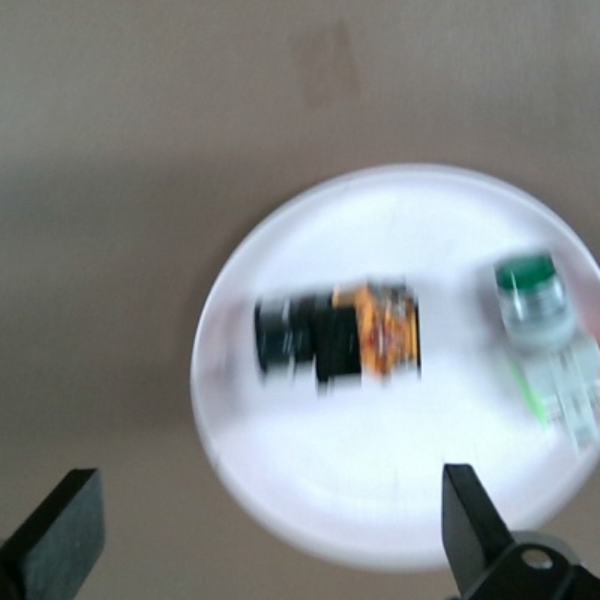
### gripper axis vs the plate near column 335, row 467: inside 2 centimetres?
No

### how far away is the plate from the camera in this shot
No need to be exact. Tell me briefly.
Close to 27 centimetres.

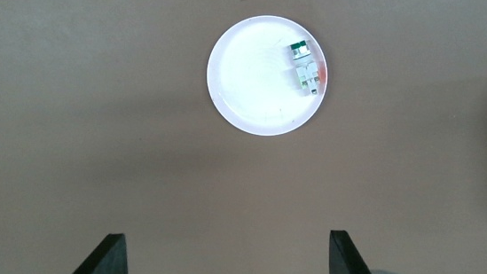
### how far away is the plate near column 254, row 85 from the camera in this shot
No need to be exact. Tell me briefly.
Close to 54 centimetres.

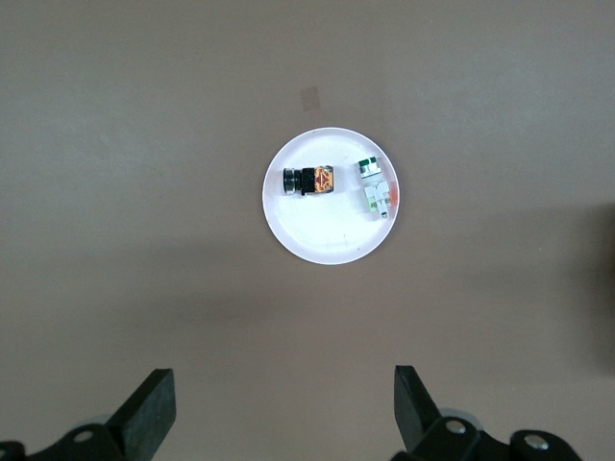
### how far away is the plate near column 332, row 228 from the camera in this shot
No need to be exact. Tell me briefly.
Close to 52 centimetres.

